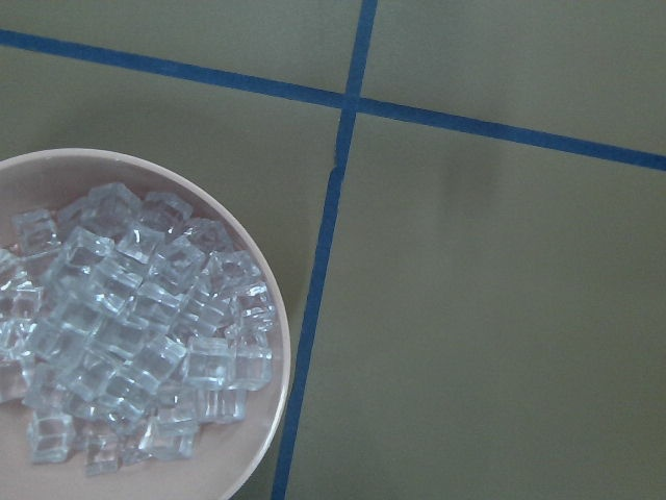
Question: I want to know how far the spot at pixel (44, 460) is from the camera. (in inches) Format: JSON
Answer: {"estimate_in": 11.0}

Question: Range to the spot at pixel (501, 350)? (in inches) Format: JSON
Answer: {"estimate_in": 13.4}

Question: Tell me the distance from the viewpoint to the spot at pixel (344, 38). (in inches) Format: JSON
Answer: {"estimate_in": 12.5}

